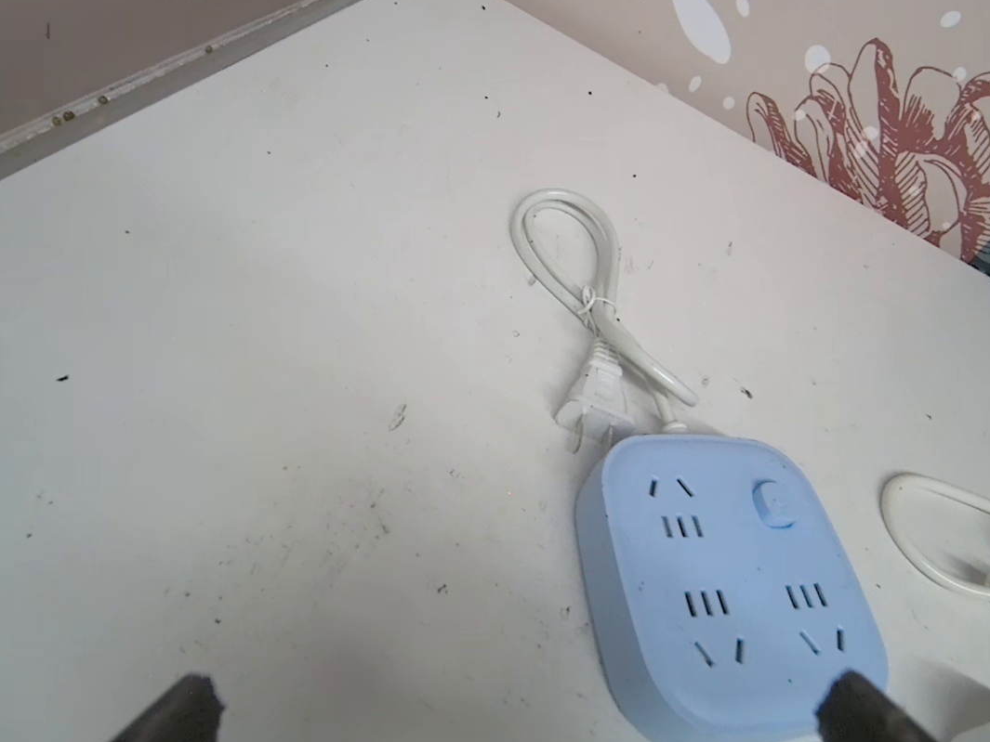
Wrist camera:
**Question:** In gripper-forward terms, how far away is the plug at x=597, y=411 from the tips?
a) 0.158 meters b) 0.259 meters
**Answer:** a)

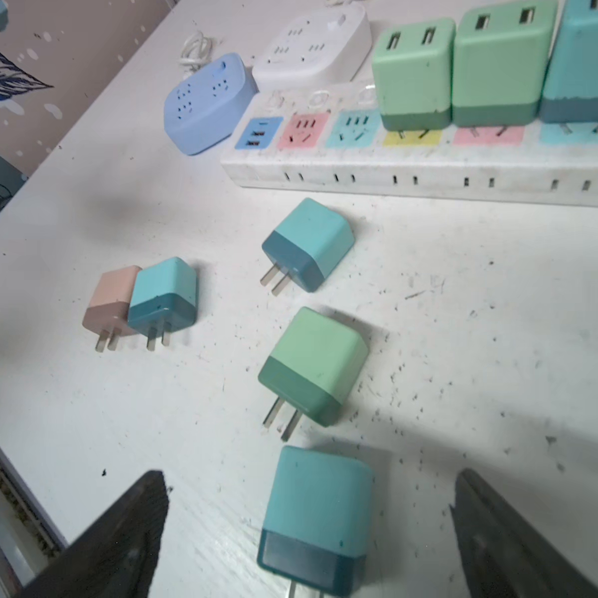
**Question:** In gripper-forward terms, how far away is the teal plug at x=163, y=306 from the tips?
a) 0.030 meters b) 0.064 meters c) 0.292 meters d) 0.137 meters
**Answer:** d)

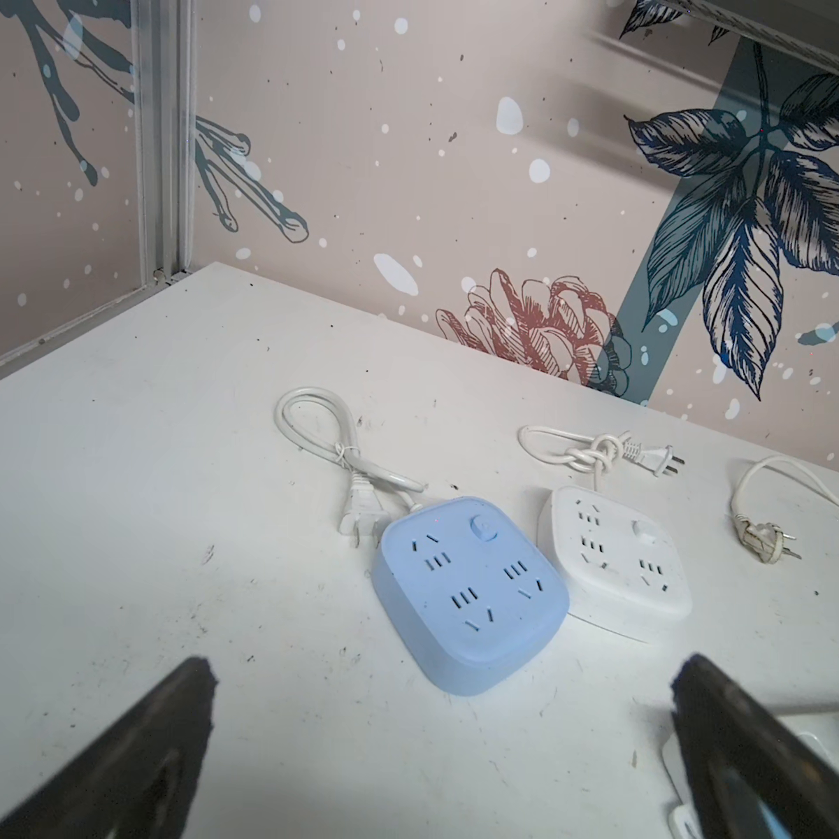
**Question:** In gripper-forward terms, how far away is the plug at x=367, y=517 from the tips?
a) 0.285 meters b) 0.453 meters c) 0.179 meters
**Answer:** c)

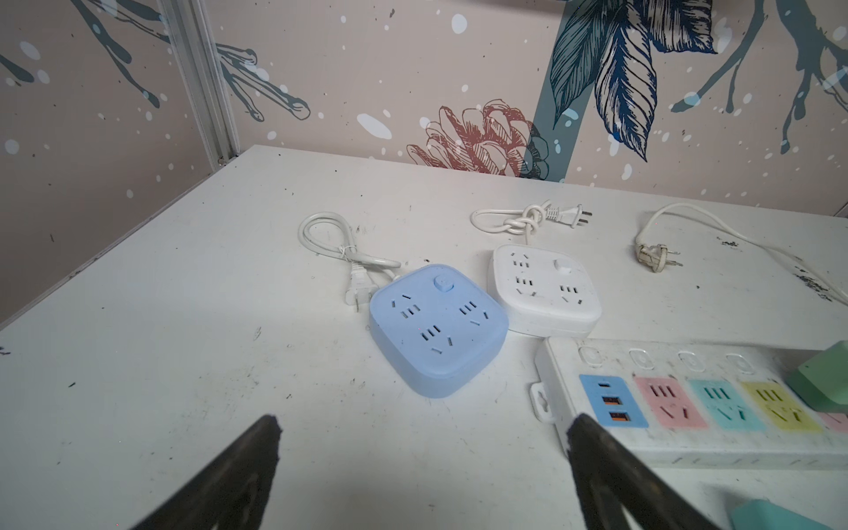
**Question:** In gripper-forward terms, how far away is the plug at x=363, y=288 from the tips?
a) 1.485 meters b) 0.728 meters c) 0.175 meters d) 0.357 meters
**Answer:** c)

